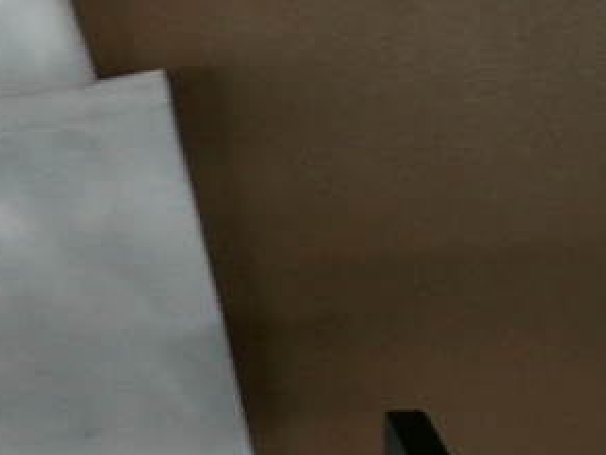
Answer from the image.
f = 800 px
Checking: how far is the bare brown table at (530, 50) from my camera right now?
Approximately 233 mm.
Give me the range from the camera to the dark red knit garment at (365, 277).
I can't tell, because I don't see any dark red knit garment.
